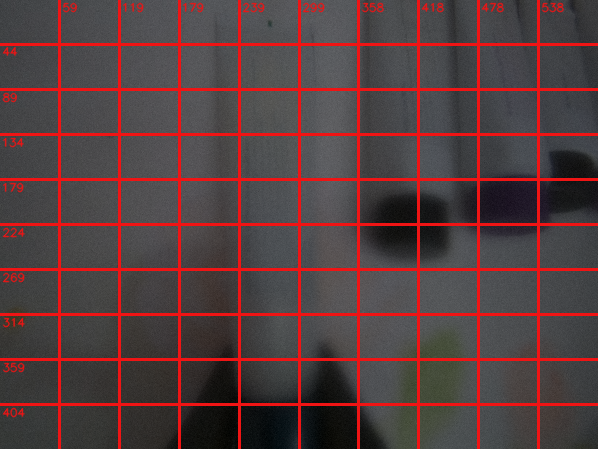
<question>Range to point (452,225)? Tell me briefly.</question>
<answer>Estimated at 5.1 in.</answer>
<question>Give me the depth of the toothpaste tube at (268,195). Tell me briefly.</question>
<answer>About 4.1 in.</answer>
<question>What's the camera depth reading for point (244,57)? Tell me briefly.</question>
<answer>It's 4.4 in away.</answer>
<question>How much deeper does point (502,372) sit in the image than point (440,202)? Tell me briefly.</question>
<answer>Something like 0.9 in.</answer>
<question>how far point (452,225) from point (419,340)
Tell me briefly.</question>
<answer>It's about 2.1 in.</answer>
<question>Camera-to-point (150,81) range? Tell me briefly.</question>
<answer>It's 4.0 in away.</answer>
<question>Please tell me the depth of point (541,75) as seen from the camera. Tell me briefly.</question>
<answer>The camera is 5.4 in from point (541,75).</answer>
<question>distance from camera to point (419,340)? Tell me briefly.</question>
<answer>It's about 4.6 in away.</answer>
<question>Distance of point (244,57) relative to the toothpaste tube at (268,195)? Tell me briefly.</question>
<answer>About 2.4 in, straight-line.</answer>
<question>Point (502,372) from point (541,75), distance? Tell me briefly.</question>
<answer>About 5.5 in apart.</answer>
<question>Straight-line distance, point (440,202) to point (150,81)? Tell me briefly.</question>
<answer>About 5.0 in.</answer>
